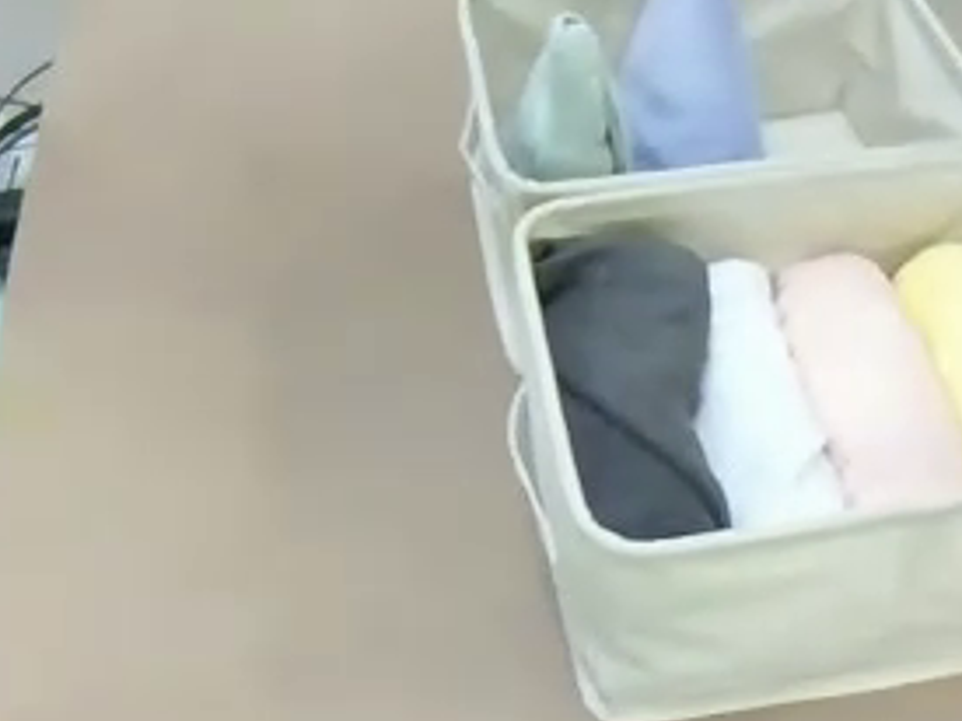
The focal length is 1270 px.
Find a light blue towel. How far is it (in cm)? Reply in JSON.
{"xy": [564, 134], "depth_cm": 63.9}
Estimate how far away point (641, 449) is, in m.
0.545
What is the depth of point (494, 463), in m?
0.694
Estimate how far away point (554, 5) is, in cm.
77.0
